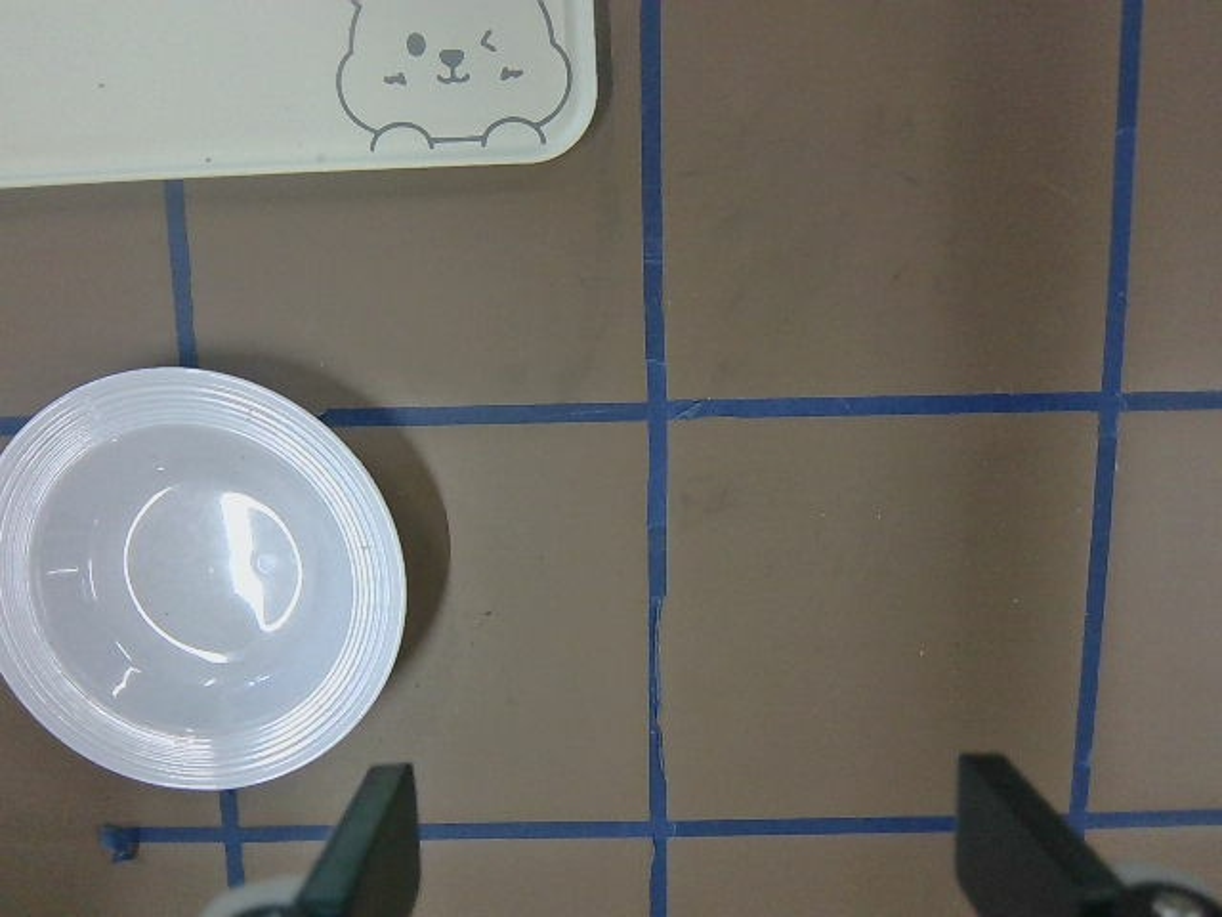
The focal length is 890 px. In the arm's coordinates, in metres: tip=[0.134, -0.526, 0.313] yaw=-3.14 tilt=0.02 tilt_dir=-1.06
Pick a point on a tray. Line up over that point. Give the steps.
Tray: at (193, 98)
Where the gripper would land: (644, 509)
Offset right in the image: about -0.223 m
Offset up in the image: about 0.215 m
Image right, in the arm's axes = (cos(yaw), sin(yaw)) = (cos(-3.14), sin(-3.14)) = (-1.000, -0.002)
Image up, in the arm's axes = (-sin(yaw), cos(yaw)) = (0.002, -1.000)
Move = offset right * image right + offset up * image up = -0.223 * (-1.000, -0.002) + 0.215 * (0.002, -1.000) = (0.223, -0.215) m
Goal = tip + move = (0.134, -0.526) + (0.223, -0.215) = (0.357, -0.741) m
Length of the move = sqrt(0.223^2 + (-0.215)^2) = 0.310 m
Lined up before moving (within 0.02 m)? 0.310 >= 0.02, so no
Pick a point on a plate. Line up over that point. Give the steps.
Plate: at (193, 602)
Where the gripper would land: (644, 509)
Offset right in the image: about -0.246 m
Offset up in the image: about -0.046 m
Image right, in the arm's axes = (cos(yaw), sin(yaw)) = (cos(-3.14), sin(-3.14)) = (-1.000, -0.002)
Image up, in the arm's axes = (-sin(yaw), cos(yaw)) = (0.002, -1.000)
Move = offset right * image right + offset up * image up = -0.246 * (-1.000, -0.002) + (-0.046) * (0.002, -1.000) = (0.246, 0.046) m
Goal = tip + move = (0.134, -0.526) + (0.246, 0.046) = (0.380, -0.480) m
Length of the move = sqrt(0.246^2 + 0.046^2) = 0.250 m
Lined up before moving (within 0.02 m)? 0.250 >= 0.02, so no
